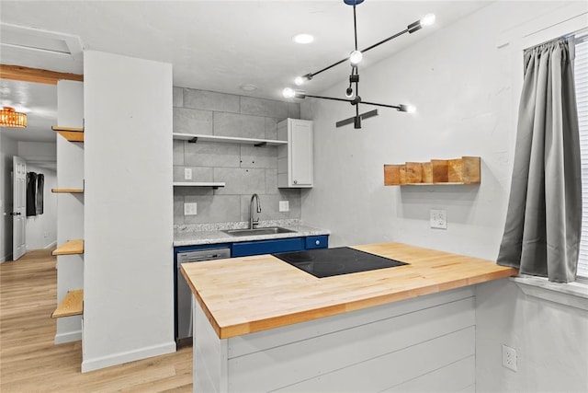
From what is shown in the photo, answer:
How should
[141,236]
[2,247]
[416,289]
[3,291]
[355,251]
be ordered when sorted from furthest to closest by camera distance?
1. [2,247]
2. [3,291]
3. [141,236]
4. [355,251]
5. [416,289]

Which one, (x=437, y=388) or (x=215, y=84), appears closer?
(x=437, y=388)

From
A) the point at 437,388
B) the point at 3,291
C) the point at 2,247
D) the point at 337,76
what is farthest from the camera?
the point at 2,247

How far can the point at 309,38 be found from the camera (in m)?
2.35

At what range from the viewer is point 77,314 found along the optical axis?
98.8 inches

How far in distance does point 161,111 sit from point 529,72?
254 centimetres

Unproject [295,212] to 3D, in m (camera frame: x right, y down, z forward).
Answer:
(0.02, 0.19, 4.05)

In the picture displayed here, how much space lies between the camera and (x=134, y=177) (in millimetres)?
2637

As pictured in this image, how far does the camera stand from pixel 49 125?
17.6 feet

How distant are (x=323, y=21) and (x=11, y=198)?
7744mm

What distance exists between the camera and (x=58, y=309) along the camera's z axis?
2.60m

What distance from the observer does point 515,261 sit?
1.76 m

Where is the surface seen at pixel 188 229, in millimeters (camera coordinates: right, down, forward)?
(-1105, 347, 3451)

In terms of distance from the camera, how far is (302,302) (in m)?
1.26

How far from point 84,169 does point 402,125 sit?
96.6 inches

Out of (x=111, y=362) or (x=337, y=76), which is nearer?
(x=111, y=362)

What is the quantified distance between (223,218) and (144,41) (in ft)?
6.14

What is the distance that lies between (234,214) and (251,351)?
8.01 ft

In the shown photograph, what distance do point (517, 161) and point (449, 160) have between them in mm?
372

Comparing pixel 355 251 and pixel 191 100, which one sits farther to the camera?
pixel 191 100

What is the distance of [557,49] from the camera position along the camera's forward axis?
5.30ft

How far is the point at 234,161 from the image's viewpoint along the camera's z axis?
12.2 feet

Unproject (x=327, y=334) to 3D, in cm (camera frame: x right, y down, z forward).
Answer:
(15, 62, 149)
